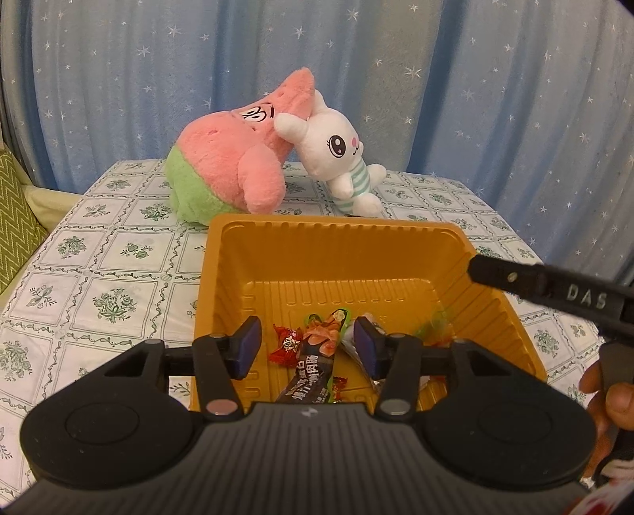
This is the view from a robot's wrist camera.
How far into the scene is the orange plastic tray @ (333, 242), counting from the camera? About 11.5in.
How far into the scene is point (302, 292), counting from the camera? About 11.8in.
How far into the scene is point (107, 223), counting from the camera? About 13.4in.
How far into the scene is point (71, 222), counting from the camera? About 12.9in.
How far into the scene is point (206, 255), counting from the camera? About 9.0in.
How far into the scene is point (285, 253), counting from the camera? About 11.4in.
